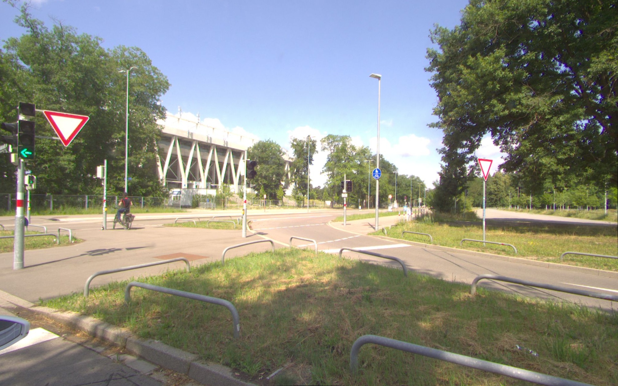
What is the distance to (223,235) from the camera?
13668 mm

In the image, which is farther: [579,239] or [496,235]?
[496,235]

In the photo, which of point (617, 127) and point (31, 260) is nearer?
point (31, 260)

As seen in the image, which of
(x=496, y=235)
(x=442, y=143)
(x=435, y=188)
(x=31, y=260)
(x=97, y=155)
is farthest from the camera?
(x=97, y=155)

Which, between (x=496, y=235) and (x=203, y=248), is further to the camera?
(x=496, y=235)

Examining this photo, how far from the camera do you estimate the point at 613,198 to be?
129 feet

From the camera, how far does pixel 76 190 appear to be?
38.9 m

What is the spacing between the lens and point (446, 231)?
1734 centimetres

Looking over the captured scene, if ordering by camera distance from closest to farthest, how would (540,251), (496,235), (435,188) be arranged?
(540,251)
(496,235)
(435,188)

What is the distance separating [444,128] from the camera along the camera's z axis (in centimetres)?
1750

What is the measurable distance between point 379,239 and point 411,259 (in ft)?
16.9

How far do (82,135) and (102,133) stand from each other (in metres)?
41.5

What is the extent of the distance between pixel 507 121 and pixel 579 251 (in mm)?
10480

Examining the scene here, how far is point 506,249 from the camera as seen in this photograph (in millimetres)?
10633

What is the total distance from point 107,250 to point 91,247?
2.30 ft

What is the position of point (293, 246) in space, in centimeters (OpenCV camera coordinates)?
(-50, 147, 1020)

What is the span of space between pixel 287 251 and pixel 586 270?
7343mm

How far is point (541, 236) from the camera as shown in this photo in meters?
15.1

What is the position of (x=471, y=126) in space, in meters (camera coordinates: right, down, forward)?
(9.34, -4.02, 18.24)

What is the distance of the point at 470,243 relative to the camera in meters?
11.9

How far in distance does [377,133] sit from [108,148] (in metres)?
40.8

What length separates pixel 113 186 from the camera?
140 feet

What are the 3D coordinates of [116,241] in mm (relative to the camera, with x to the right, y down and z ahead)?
(-6732, 1428, 11039)
